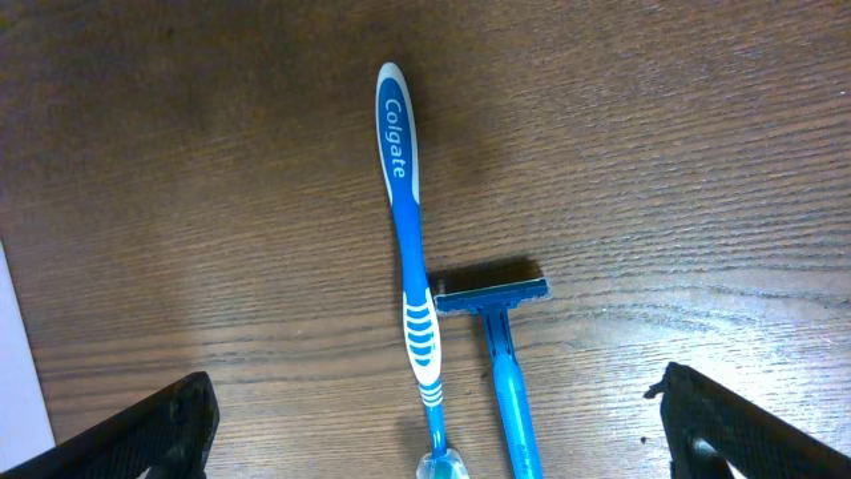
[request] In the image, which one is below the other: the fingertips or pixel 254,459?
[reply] pixel 254,459
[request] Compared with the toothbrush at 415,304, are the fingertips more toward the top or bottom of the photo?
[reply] bottom
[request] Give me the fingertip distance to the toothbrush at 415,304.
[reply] ~6.4 cm
